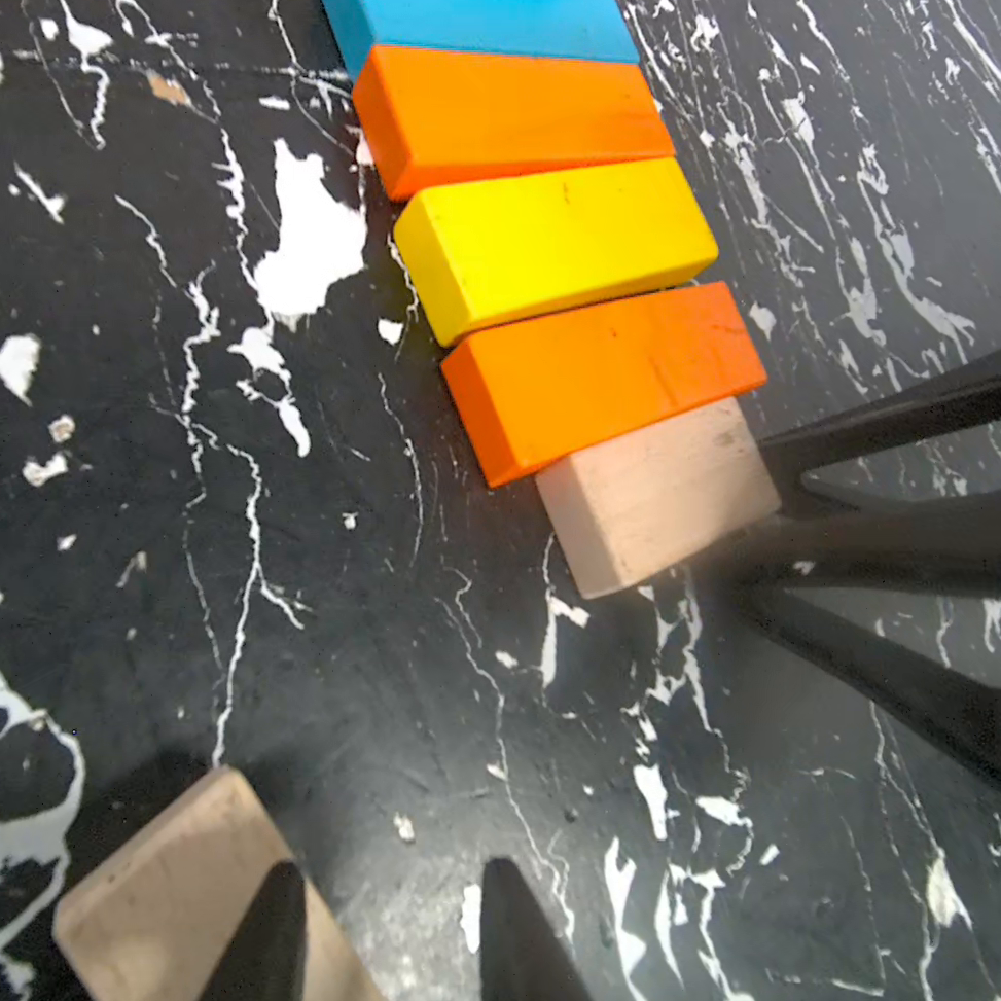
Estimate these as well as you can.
- How far is the orange bar seen at 559,382 from the short plain-wood block seen at 648,498? In cm, please. Round it.
= 3
- From the camera, how far is the short plain-wood block seen at 648,498? In cm, please. Round it.
= 15
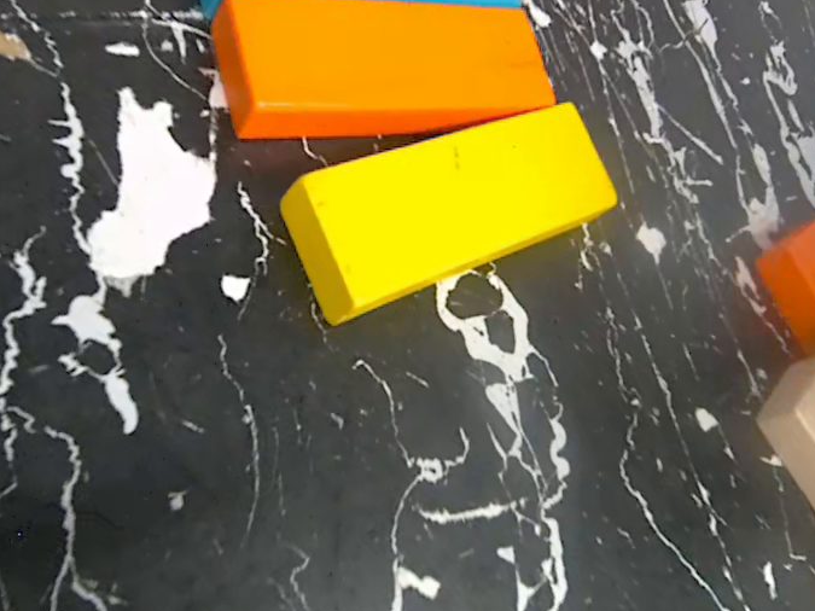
- How far is the orange bar seen at 331,68 from the yellow bar seen at 395,219? In cm, please. Round it.
= 4
- From the camera, how far is the orange bar seen at 331,68? In cm, please. Round it.
= 19
